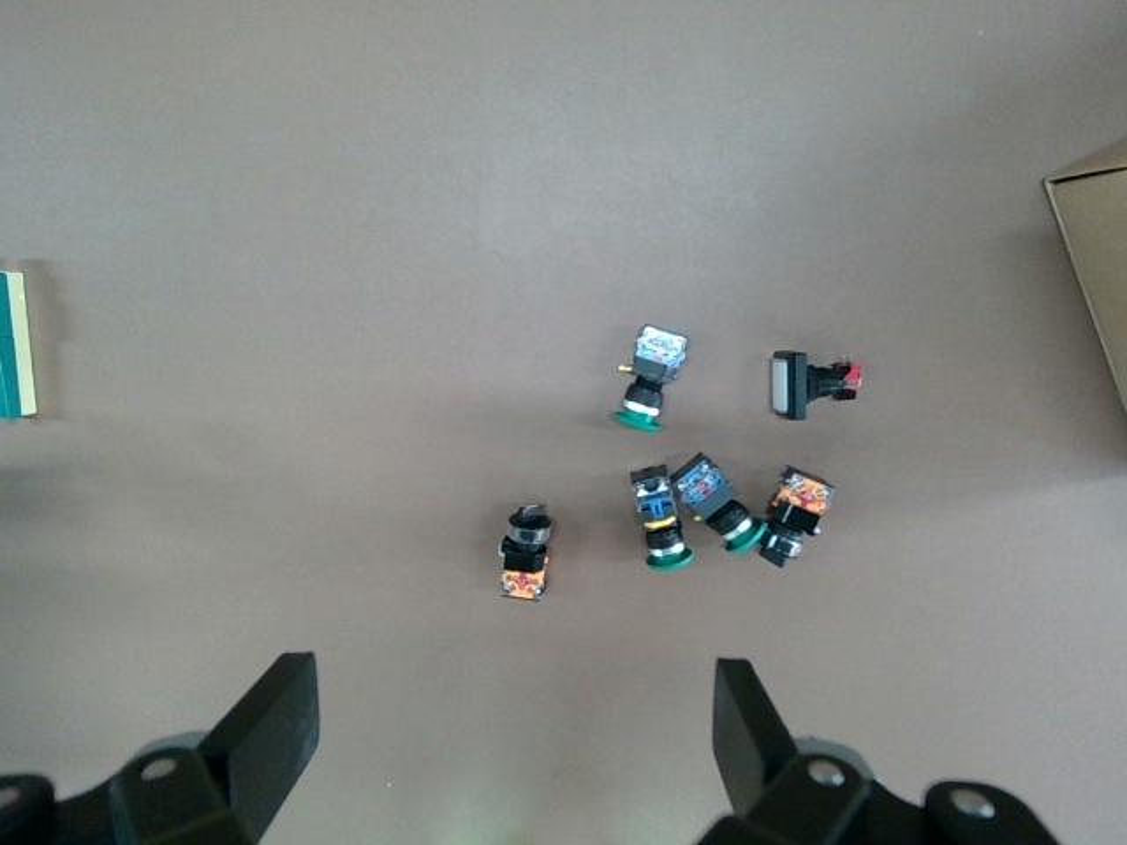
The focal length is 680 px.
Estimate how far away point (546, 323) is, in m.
0.540
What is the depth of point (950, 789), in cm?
10.0
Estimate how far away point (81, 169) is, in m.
0.539
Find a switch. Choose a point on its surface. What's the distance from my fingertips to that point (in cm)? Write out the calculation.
Where the fingertips would meet: at (523, 673), depth ≈ 16.4 cm
Switch: at (16, 344), depth ≈ 55.8 cm
Ahead = object depth − fingertip depth = 55.8 − 16.4 = 39.4 cm
Right of the fingertips ≈ -44.5 cm
Down from the fingertips ≈ -12.7 cm
Total distance = √(ahead² + right² + down²) = √(39.4² + (-44.5)² + (-12.7)²) = 60.8 cm
